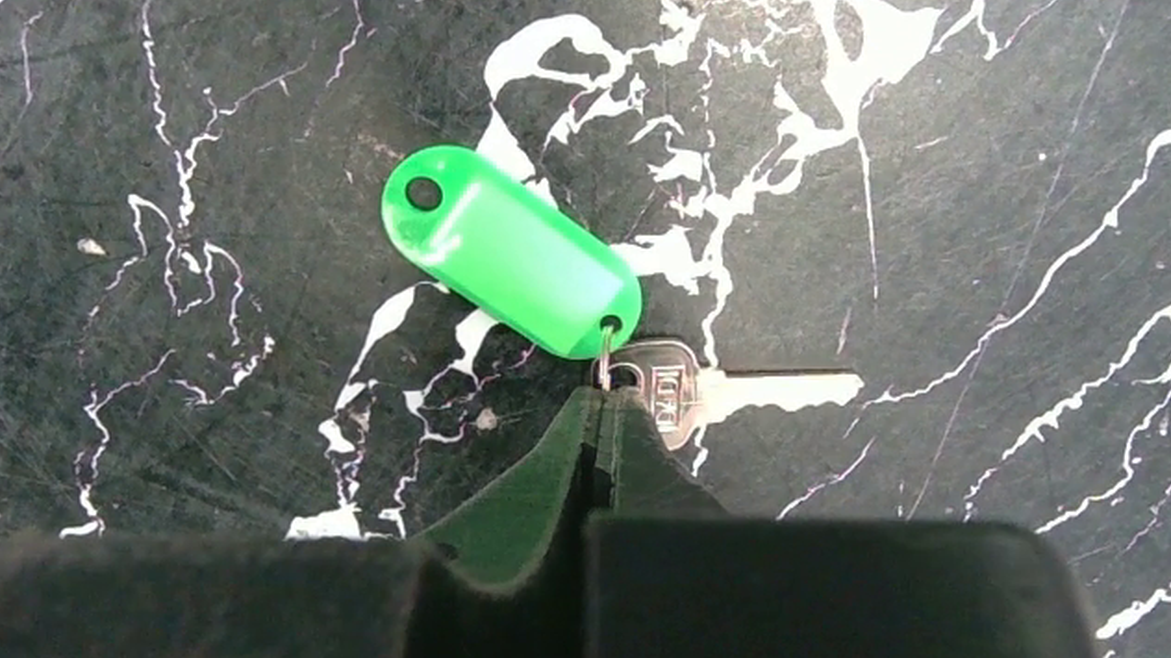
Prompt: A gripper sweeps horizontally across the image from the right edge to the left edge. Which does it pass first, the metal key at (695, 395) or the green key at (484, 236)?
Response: the metal key

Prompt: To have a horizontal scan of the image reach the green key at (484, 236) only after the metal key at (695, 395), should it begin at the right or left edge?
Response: right

